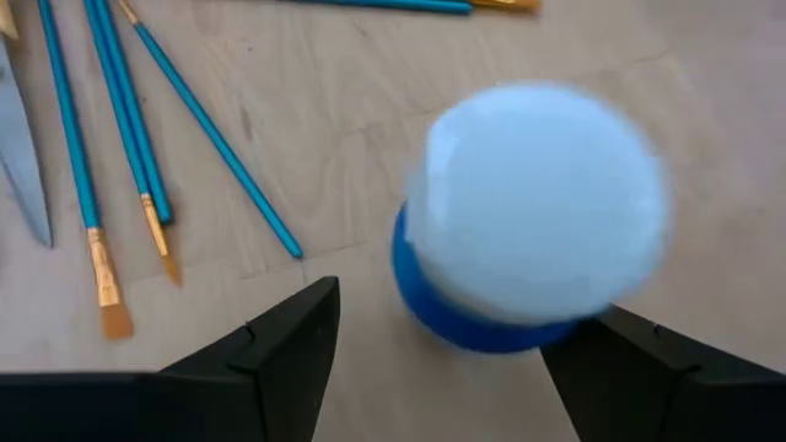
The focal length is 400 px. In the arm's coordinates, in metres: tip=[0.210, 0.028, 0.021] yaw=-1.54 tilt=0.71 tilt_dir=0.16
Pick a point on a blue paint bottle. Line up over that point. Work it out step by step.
Blue paint bottle: pixel (522, 221)
Where the gripper would land: (434, 288)
Error right in the image ≈ 0.014 m
Error up in the image ≈ 0.002 m
Image right, in the arm's axes = (cos(yaw), sin(yaw)) = (cos(-1.54), sin(-1.54)) = (0.031, -1.000)
Image up, in the arm's axes = (-sin(yaw), cos(yaw)) = (1.000, 0.031)
Move = error right × image right + error up × image up = 0.014 × (0.031, -1.000) + 0.002 × (1.000, 0.031) = (0.002, -0.014) m
Target = tip + move = (0.210, 0.028) + (0.002, -0.014) = (0.212, 0.014) m
Length of the move = √(0.002² + (-0.014)²) = 0.014 m
Lined up before the move (within 0.02 m)? 0.014 < 0.02, so yes
